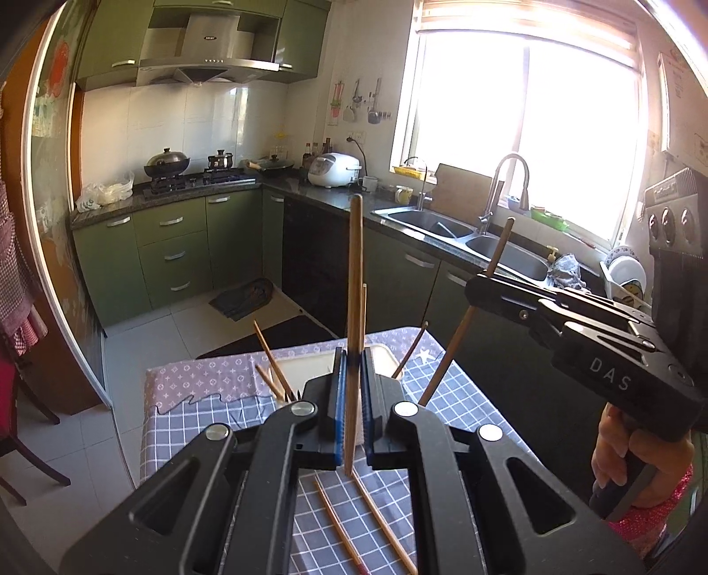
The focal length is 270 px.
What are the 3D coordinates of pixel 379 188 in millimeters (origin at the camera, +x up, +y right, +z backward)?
(655, 178, -1666)

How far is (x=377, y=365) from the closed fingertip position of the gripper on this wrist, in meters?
0.200

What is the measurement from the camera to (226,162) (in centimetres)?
162.1

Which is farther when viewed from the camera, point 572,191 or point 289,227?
point 289,227

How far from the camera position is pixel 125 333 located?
131.5 centimetres

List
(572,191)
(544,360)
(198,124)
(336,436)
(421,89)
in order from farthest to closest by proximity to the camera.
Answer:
(198,124)
(421,89)
(572,191)
(544,360)
(336,436)

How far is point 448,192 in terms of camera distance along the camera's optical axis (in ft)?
4.418

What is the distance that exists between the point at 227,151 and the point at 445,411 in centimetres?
223.5

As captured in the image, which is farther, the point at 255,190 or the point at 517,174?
the point at 255,190

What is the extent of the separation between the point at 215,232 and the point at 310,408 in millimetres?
1781

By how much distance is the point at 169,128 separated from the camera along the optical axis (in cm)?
138.3

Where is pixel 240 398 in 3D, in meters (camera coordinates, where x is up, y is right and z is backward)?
(-0.184, -0.188, -0.406)

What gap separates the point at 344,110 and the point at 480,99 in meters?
0.978

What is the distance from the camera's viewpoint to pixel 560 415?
0.691 m

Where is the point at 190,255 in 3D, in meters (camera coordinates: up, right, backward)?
(0.220, -1.033, -1.514)

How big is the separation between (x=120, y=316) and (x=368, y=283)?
1.577 meters

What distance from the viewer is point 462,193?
129.8cm

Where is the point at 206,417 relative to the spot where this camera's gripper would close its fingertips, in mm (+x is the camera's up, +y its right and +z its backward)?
(-171, -234, -229)

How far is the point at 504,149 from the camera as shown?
3.789 feet

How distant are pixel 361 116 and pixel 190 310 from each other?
1.789m

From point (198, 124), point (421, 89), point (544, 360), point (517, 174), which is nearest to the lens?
point (544, 360)

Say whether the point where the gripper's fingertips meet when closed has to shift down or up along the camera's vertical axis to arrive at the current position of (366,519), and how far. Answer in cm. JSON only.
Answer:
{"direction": "down", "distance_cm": 26.6}

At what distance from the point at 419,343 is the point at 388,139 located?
1.446 metres

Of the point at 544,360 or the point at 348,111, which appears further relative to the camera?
the point at 348,111

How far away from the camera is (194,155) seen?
1.633 metres

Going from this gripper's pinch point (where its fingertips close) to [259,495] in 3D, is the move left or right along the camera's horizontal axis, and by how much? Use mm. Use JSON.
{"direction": "left", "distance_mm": 21}

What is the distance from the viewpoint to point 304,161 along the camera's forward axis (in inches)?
72.86
